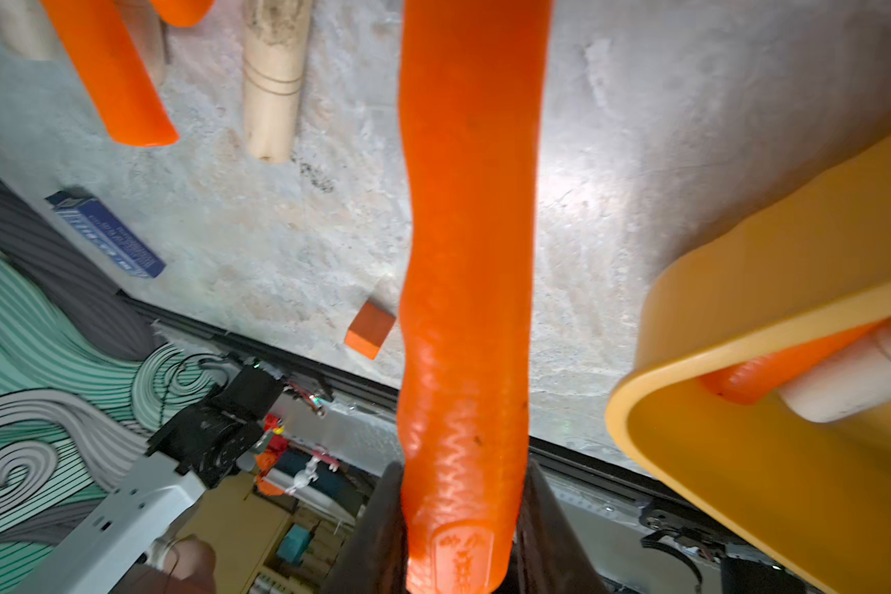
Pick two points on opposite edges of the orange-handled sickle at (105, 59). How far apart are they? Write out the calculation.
Actual size ~ 2.6 cm
Edge pixels: (78, 73), (133, 45)
Size in pixels = sqrt((133 - 78)**2 + (73 - 45)**2) = 62 px
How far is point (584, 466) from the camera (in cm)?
35.8
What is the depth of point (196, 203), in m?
0.286
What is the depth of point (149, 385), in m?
0.657
